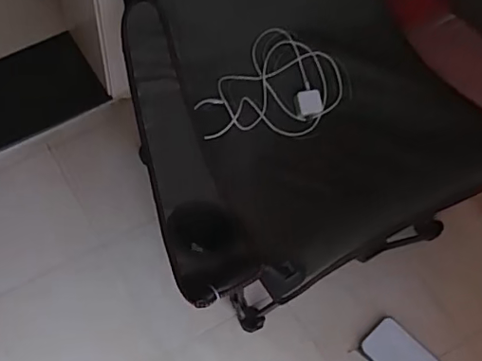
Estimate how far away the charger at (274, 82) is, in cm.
106.3
